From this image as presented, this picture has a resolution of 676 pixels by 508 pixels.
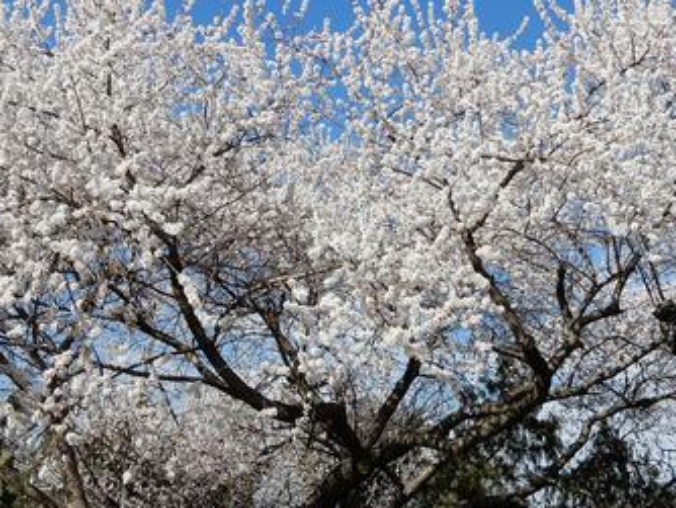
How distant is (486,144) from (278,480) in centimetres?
783

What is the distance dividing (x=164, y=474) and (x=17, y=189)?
20.4 feet

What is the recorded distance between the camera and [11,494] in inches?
321

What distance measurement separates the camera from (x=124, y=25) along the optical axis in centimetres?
1003

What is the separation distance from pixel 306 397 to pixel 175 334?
10.3ft

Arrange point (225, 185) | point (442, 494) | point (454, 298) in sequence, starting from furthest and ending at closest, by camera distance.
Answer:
point (442, 494)
point (225, 185)
point (454, 298)

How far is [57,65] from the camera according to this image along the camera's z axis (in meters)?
9.45

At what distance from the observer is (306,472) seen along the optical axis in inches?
613

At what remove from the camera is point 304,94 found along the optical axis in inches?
434

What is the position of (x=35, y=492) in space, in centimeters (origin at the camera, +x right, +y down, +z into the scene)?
(-334, 265, 1096)

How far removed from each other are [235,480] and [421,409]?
3051 mm

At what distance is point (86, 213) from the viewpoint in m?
8.70

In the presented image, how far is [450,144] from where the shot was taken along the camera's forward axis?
32.0 ft

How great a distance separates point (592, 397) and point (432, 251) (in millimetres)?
6666

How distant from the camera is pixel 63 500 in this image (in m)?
13.5

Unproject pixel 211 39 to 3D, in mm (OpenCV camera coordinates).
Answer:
(-1343, -2286, 10805)

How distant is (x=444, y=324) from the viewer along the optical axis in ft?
29.0

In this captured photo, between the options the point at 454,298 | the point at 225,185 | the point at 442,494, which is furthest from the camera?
the point at 442,494

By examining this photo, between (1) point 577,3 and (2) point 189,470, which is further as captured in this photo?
(2) point 189,470

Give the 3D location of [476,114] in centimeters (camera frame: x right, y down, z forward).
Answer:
(150, -150, 1071)

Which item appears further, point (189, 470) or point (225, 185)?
point (189, 470)

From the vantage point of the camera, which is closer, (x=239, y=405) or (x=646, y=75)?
(x=646, y=75)

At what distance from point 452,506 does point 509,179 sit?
4.95 meters
